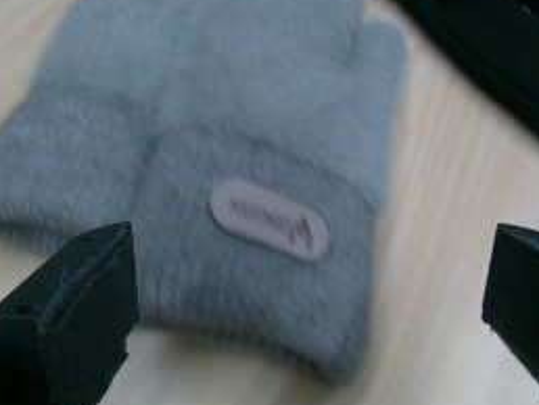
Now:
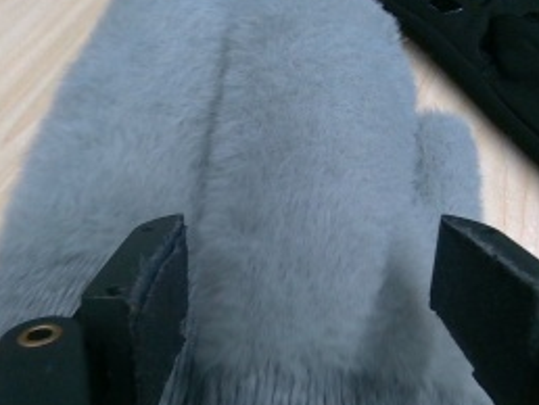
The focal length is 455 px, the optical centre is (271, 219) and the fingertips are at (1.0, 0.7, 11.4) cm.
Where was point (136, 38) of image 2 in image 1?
out of view
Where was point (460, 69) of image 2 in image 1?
out of view
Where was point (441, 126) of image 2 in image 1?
[376, 28]
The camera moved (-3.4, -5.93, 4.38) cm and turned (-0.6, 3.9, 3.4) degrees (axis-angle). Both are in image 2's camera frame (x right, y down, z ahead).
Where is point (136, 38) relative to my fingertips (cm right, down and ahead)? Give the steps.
Same point in image 1: out of view, so can't triangulate
Depth by eye ~ 17.2 cm
Right of the camera = (x - centre x) * depth / focal length = (136 - 271) * 17.2 / 455 = -5.1 cm
Down from the camera = (y - centre y) * depth / focal length = (38 - 219) * 17.2 / 455 = -6.8 cm
From the fingertips = (right, down, depth) - fingertips = (-5.1, -6.8, 17.2) - (1.0, 0.7, 11.4) = (-6.1, -7.5, 5.8) cm
Between the fingers? no
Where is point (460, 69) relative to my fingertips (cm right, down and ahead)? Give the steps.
Same point in image 1: out of view, so can't triangulate
Depth by eye ~ 19.9 cm
Right of the camera = (x - centre x) * depth / focal length = (460 - 271) * 19.9 / 455 = 8.3 cm
Down from the camera = (y - centre y) * depth / focal length = (69 - 219) * 19.9 / 455 = -6.6 cm
From the fingertips = (right, down, depth) - fingertips = (8.3, -6.6, 19.9) - (1.0, 0.7, 11.4) = (7.3, -7.3, 8.5) cm
Between the fingers? no
